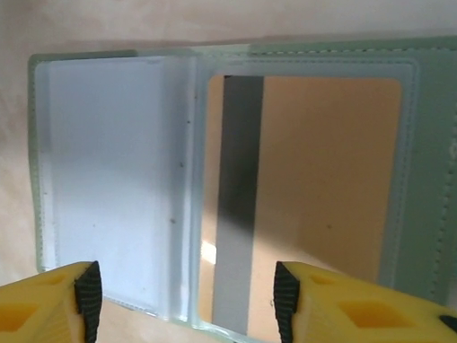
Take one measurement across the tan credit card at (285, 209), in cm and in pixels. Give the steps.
Physical span ≈ 5.4 cm
Edges: (203, 206), (386, 213)
Apparent span = √((386 - 203)² + (213 - 206)²) = 183 px
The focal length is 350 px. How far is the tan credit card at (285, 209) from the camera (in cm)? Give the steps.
Distance from the camera = focal length · physical span / apparent span = 350 · 5.4 / 183 = 10.3 cm
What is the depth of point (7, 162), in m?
0.177
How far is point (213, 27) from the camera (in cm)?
11.8
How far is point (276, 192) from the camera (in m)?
0.109
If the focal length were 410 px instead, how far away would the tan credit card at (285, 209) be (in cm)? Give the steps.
Distance from the camera = focal length · physical span / apparent span = 410 · 5.4 / 183 = 12.1 cm
